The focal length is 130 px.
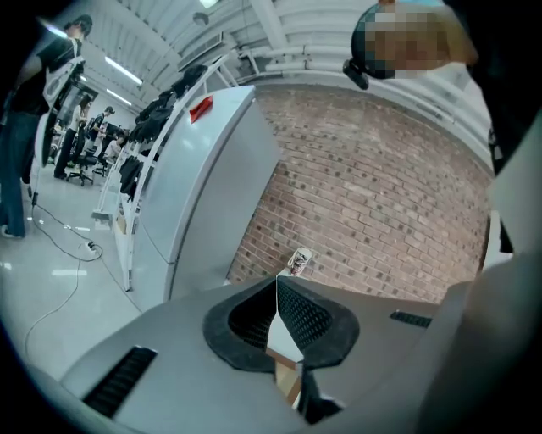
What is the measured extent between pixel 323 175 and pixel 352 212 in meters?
0.323

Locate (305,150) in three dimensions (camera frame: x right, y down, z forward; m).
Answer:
(0.244, -0.506, 0.920)

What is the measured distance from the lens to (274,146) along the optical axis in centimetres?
77.8

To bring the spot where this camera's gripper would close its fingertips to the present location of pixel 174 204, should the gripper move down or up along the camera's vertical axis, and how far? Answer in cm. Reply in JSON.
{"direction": "up", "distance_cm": 9.6}

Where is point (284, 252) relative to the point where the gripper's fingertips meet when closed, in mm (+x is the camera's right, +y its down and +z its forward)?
(69, 204, 759)

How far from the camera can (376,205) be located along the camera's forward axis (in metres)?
0.708

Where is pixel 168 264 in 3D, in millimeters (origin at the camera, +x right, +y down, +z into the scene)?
(-435, 201, 419)

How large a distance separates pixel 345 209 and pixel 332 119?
775 millimetres

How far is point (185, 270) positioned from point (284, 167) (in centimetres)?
93.6

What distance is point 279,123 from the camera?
103.5 centimetres

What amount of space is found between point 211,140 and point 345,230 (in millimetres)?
871

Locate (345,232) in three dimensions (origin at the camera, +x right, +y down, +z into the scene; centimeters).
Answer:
(46.3, 11.2, 75.6)

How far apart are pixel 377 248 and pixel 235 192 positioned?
92.2 centimetres

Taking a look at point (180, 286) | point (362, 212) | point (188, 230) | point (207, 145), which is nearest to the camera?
point (207, 145)

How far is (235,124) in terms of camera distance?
1.500ft

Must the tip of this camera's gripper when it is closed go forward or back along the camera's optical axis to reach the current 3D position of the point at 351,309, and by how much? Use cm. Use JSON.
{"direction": "back", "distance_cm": 5.5}

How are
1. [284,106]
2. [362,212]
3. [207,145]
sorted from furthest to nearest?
[284,106] → [362,212] → [207,145]

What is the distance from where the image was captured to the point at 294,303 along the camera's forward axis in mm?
80

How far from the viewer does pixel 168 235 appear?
429 millimetres

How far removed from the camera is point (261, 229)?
0.950 metres

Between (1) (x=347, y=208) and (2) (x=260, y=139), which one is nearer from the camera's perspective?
(2) (x=260, y=139)

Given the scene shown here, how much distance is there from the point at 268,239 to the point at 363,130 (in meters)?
1.143

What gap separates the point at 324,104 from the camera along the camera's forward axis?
3.000ft

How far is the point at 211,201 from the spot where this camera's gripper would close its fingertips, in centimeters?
52.2

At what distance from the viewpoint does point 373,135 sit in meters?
0.753

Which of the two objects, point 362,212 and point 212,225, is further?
point 362,212

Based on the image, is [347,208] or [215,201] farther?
[347,208]
